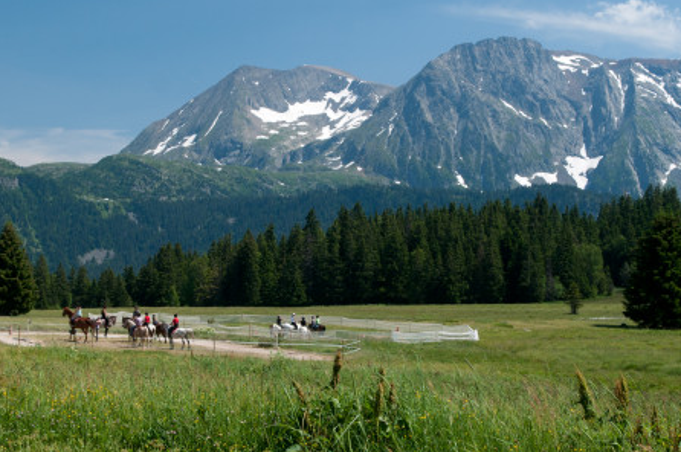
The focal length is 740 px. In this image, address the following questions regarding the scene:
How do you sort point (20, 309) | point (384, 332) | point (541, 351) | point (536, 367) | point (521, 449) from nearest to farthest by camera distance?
1. point (521, 449)
2. point (536, 367)
3. point (541, 351)
4. point (384, 332)
5. point (20, 309)

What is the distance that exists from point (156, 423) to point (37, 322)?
1822 inches

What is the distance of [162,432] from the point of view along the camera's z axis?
399 inches

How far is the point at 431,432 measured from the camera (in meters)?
9.95

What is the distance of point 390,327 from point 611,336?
52.9 feet

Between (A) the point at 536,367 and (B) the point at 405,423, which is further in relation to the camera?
(A) the point at 536,367

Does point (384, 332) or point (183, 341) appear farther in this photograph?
point (384, 332)

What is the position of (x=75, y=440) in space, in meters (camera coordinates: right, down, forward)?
(-3.67, 2.97, 10.09)

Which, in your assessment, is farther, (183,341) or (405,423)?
(183,341)

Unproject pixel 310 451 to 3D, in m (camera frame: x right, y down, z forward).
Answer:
(-0.37, 2.76, 9.06)

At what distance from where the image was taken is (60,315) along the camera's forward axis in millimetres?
73252

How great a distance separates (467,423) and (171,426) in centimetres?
410

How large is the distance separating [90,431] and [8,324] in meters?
42.1

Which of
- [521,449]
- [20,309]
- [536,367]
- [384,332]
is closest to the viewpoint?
[521,449]

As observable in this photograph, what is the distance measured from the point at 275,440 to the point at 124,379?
5680mm

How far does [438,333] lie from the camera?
52.6 m

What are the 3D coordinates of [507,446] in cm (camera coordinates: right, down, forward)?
(210, 280, 951)

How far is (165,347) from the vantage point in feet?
124

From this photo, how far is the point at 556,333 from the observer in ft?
184

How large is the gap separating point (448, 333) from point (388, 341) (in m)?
7.83

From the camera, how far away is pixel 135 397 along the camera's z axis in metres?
11.8

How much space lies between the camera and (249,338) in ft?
147

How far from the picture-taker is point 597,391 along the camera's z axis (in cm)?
1362
